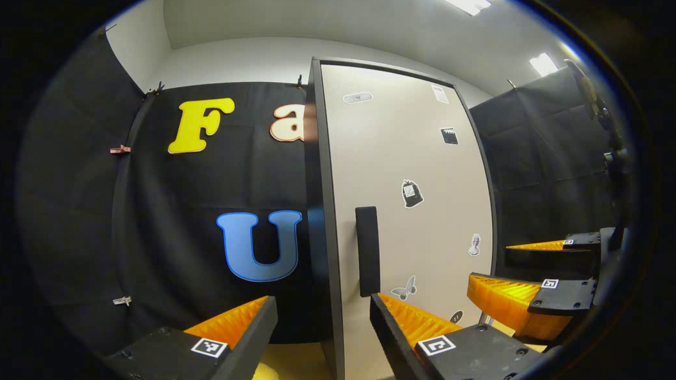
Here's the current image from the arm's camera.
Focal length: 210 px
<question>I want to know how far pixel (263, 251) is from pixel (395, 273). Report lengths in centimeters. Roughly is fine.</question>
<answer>54</answer>
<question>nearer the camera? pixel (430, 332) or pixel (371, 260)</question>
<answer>pixel (430, 332)</answer>
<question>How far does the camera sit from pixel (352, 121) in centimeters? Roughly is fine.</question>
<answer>34</answer>
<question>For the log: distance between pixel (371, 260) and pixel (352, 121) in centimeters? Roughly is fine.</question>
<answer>26</answer>
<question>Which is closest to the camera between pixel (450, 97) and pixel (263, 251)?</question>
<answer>pixel (450, 97)</answer>
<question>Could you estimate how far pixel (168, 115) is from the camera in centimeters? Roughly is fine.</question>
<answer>67</answer>
